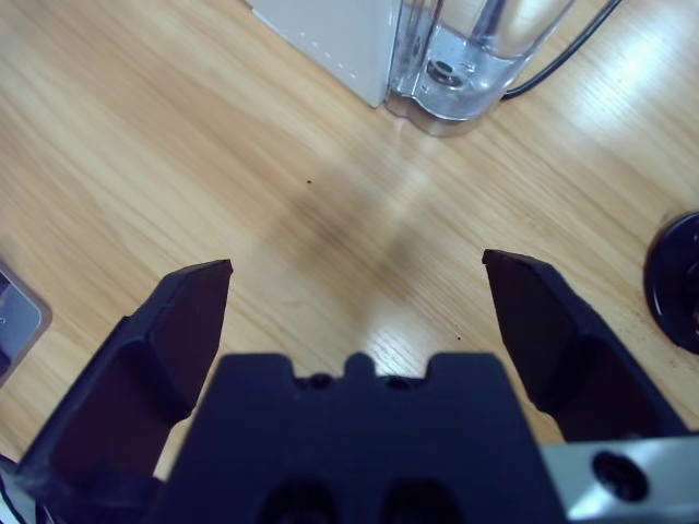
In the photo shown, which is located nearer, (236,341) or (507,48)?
(507,48)

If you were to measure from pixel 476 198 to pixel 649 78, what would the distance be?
0.580 feet

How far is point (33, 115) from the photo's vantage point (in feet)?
0.79

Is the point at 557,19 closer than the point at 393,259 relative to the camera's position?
Yes

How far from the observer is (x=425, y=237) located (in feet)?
0.80

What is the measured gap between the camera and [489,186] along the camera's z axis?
0.24 m

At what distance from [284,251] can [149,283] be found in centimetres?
10.1

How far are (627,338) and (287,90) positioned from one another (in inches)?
12.52

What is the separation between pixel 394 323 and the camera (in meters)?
0.24

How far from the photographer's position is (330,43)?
0.697ft

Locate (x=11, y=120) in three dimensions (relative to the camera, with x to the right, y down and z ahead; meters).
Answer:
(-0.272, -0.123, 0.241)

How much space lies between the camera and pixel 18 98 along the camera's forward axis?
0.793ft

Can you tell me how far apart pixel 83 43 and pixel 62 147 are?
0.09 m

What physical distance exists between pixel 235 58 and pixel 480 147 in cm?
19.9

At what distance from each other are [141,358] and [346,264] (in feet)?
0.58

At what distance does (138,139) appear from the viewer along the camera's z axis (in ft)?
0.79

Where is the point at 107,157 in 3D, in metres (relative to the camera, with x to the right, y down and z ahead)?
(-0.188, -0.090, 0.241)

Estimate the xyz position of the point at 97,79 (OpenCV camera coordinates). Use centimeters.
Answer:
(-20.1, -15.3, 24.4)

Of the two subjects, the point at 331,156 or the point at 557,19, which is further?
the point at 331,156

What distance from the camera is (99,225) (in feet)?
0.78

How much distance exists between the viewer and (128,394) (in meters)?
0.07
